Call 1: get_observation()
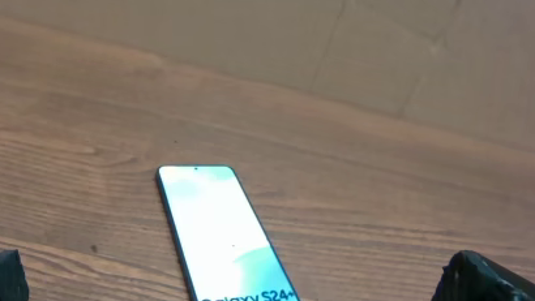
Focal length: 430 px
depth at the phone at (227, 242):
33 cm
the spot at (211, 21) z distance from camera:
57 cm
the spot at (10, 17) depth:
54 cm
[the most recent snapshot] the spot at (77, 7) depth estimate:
55 cm
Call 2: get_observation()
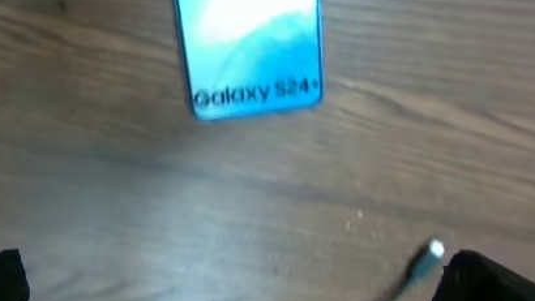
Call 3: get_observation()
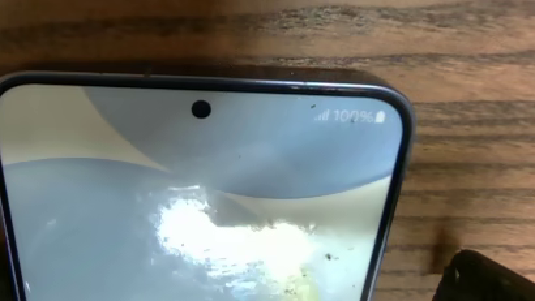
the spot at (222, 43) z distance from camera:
7 cm
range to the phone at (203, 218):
9 cm
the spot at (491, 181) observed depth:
10 cm
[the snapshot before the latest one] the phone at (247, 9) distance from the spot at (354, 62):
7 cm
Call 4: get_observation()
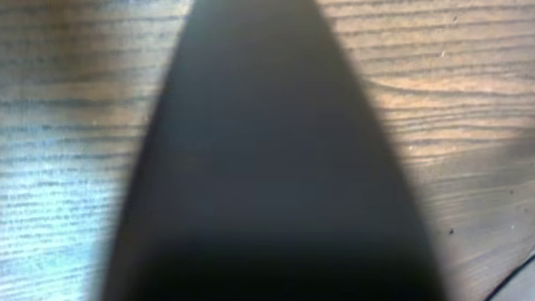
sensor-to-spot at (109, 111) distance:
14 cm
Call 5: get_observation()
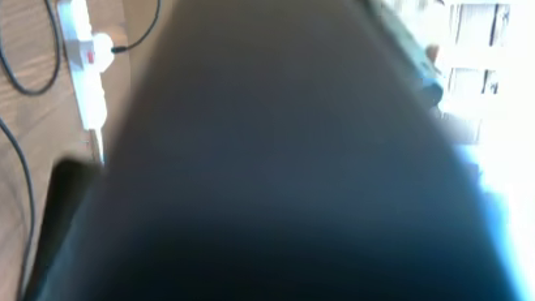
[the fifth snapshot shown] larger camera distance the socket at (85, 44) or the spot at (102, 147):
the spot at (102, 147)
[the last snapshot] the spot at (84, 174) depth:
16 cm
